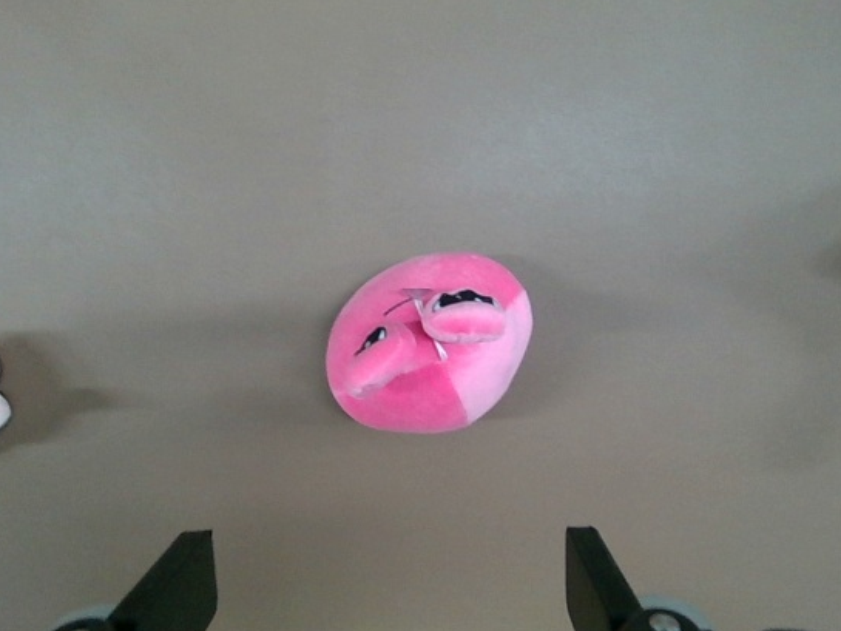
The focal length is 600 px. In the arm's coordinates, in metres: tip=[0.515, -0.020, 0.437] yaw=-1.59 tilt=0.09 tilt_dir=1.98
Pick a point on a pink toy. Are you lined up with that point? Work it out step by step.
Pink toy: pixel (429, 341)
Spot straight below the gripper: (442, 344)
Gap right in the image ≈ -0.010 m
Gap up in the image ≈ 0.003 m
Image right, in the arm's axes = (cos(yaw), sin(yaw)) = (cos(-1.59), sin(-1.59)) = (-0.019, -1.000)
Image up, in the arm's axes = (-sin(yaw), cos(yaw)) = (1.000, -0.019)
Move = gap right × image right + gap up × image up = -0.010 × (-0.019, -1.000) + 0.003 × (1.000, -0.019) = (0.003, 0.010) m
New position = tip + move = (0.515, -0.020) + (0.003, 0.010) = (0.518, -0.010) m
Length of the move = √(0.003² + 0.010²) = 0.010 m
Lined up (within 0.02 m)? 0.010 < 0.02, so yes
